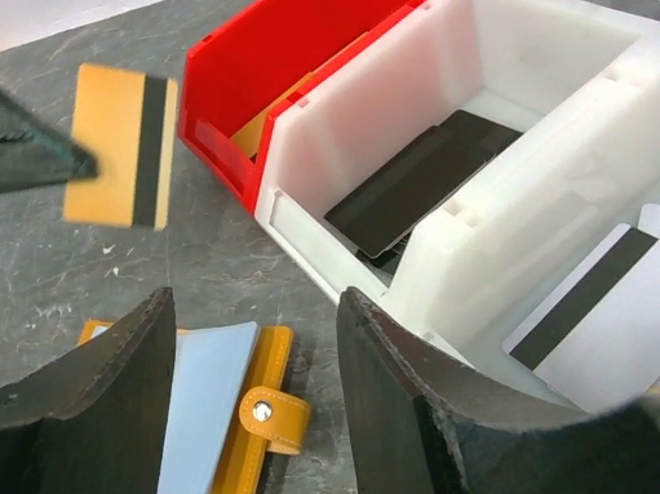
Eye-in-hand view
In this picture, the orange card holder at <274, 413> is positioned, with respect to the orange-gold credit card, to the right.
The way the orange card holder at <274, 413> must go, vertically in the frame, to land at the orange-gold credit card is up.
